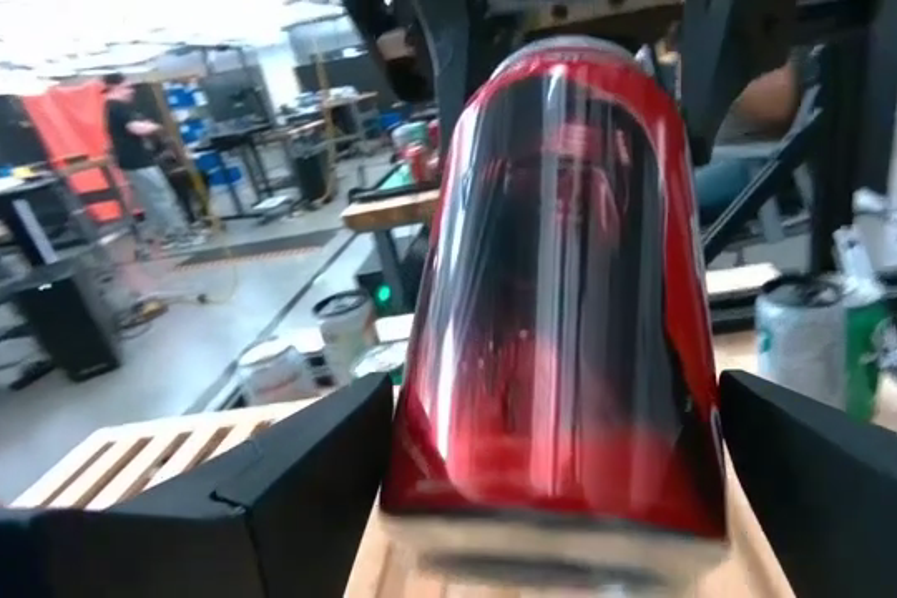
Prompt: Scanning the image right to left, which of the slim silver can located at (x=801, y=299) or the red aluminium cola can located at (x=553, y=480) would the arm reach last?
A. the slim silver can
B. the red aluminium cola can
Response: B. the red aluminium cola can

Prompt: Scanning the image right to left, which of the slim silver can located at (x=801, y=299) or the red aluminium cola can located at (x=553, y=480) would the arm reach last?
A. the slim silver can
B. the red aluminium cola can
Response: B. the red aluminium cola can

